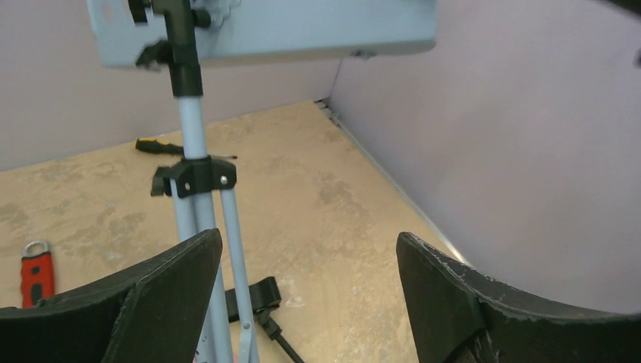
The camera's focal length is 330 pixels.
Would you say the spot at pixel 576,290 is behind the spot at pixel 270,294, depth-wise, from the camera's view? True or false?
True.

Would you say the spot at pixel 444,204 is behind the spot at pixel 367,306, depth-wise, from the camera's view? True or false?
True.

Would you say the spot at pixel 151,240 is behind the spot at pixel 534,338, depth-wise, from the camera's view? True or false?
True.

